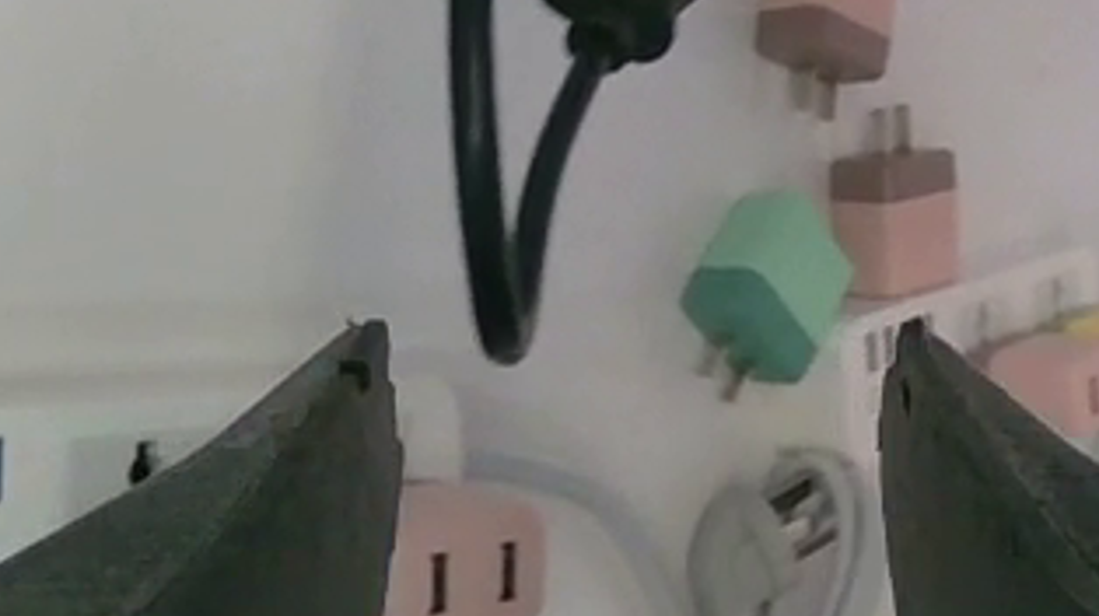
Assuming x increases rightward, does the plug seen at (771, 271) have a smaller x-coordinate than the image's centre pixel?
no
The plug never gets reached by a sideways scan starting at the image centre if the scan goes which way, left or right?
left
